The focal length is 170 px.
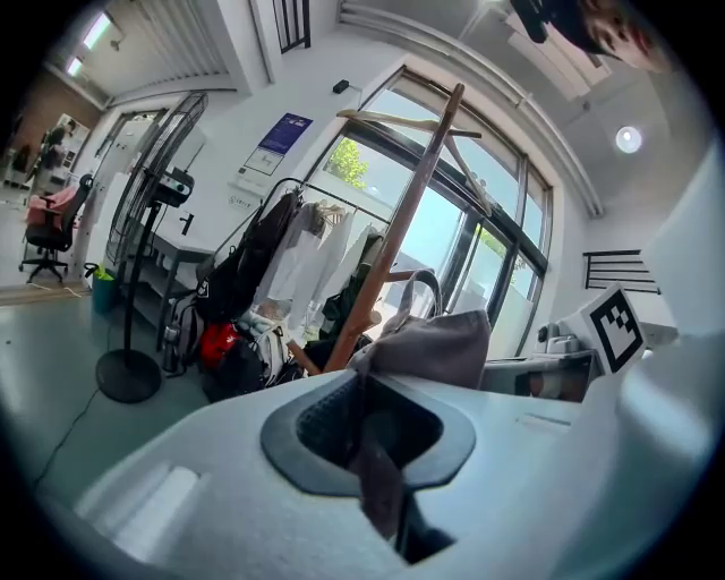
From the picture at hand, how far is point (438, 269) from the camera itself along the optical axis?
5.538ft

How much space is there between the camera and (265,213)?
1080 mm

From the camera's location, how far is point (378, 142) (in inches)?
57.76

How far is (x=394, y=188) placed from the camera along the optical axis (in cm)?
159.0

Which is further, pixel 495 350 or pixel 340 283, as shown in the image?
pixel 495 350

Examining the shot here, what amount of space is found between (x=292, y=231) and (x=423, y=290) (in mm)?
1298

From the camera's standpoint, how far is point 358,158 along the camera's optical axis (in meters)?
1.517

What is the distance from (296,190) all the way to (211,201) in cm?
80.7

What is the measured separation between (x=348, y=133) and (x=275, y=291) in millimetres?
1782

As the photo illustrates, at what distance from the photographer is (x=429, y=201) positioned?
163.4cm

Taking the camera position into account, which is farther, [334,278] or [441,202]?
[441,202]

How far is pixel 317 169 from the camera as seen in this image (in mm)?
1417

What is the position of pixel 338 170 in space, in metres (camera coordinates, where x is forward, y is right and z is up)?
(1.496, -0.238, 1.192)

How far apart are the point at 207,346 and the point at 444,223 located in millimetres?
2352

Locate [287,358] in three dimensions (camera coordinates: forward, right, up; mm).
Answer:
(1084, -519, -478)

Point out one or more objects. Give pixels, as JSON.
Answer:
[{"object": "tote bag", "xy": [435, 346]}]

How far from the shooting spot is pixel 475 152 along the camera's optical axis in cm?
171.2

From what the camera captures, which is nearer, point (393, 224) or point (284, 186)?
point (393, 224)
